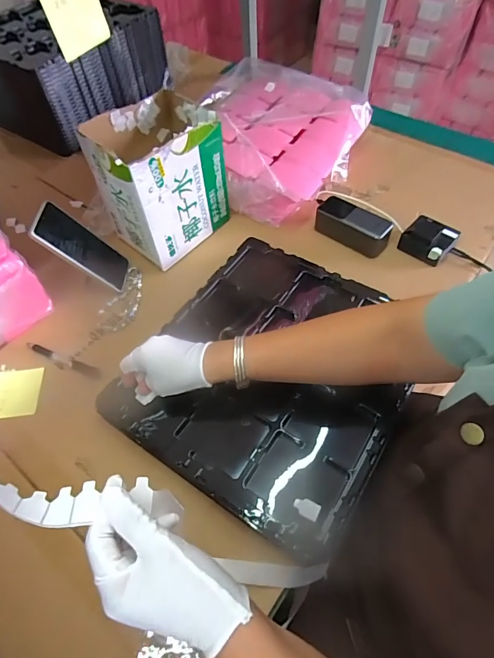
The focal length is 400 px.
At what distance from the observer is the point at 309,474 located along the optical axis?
0.464 meters

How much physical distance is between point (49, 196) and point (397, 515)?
86.4cm

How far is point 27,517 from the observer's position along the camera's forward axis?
0.279 metres

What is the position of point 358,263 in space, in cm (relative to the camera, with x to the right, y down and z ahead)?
(19.8, -11.7, 70.2)

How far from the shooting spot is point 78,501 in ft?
0.947

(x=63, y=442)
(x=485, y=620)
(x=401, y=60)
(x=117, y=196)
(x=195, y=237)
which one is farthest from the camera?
(x=401, y=60)

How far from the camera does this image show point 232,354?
0.472 metres

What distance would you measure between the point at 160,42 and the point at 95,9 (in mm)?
675

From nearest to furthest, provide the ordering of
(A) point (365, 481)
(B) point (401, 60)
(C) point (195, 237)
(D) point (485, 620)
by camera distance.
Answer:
(D) point (485, 620) < (A) point (365, 481) < (C) point (195, 237) < (B) point (401, 60)

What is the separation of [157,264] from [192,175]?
0.527 feet

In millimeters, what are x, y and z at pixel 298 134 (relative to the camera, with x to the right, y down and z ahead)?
(102, -383, 779)

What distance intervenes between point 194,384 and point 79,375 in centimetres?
21.6

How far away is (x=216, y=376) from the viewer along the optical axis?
0.463m

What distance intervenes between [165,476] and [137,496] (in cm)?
20.0

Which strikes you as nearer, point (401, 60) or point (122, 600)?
point (122, 600)

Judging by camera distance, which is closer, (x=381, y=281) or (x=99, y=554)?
(x=99, y=554)

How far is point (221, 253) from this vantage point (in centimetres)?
73.1

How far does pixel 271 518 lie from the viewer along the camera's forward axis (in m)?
0.429

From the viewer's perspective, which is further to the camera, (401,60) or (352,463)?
(401,60)

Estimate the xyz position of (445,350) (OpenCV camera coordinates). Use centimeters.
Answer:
(18.9, 2.0, 37.7)

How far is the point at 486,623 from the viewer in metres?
0.243

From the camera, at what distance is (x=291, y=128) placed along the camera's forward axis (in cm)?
78.4

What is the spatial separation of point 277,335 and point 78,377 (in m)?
0.312
